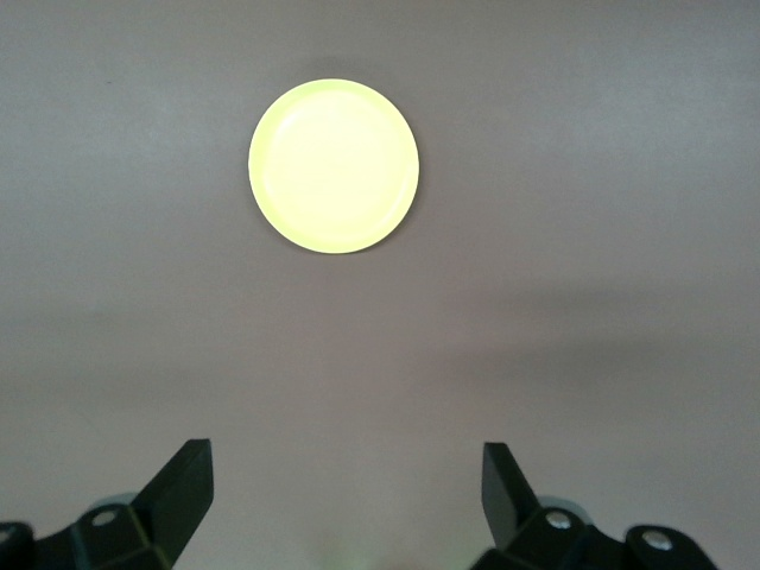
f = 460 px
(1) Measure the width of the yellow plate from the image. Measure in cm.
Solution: 18.6 centimeters
